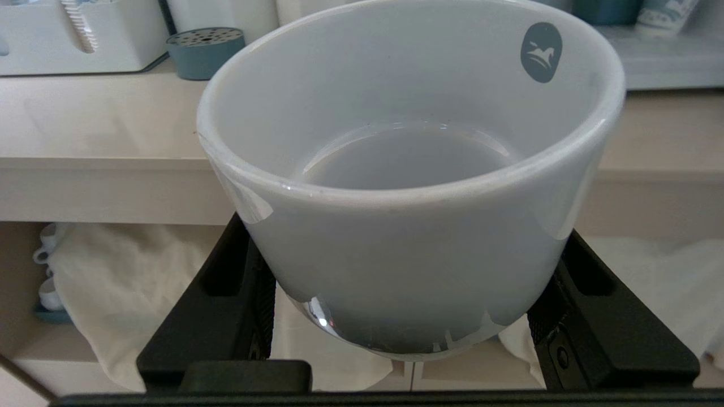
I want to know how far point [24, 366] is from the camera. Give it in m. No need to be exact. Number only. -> 0.76
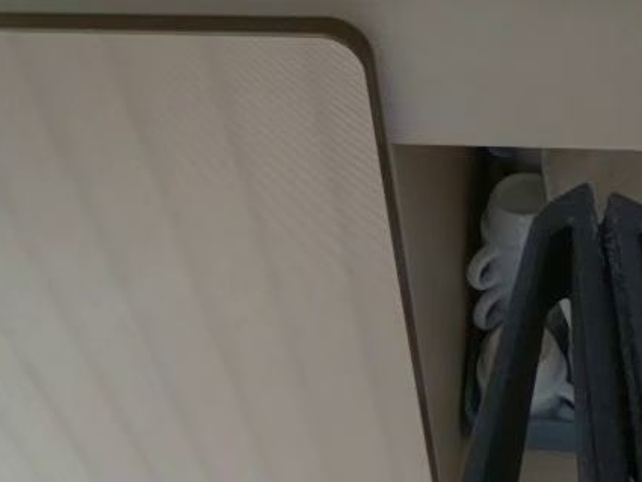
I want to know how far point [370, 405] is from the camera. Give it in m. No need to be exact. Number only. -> 0.62
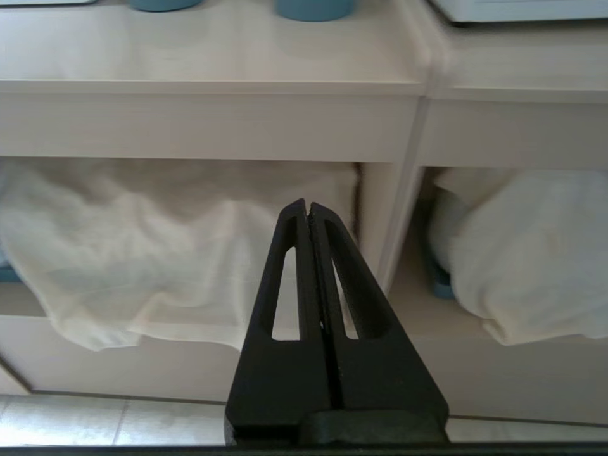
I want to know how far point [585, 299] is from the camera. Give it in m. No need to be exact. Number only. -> 0.77
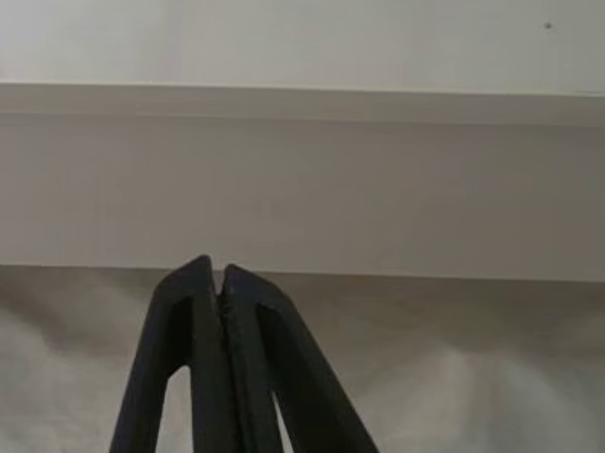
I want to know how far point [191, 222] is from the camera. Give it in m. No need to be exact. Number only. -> 0.43
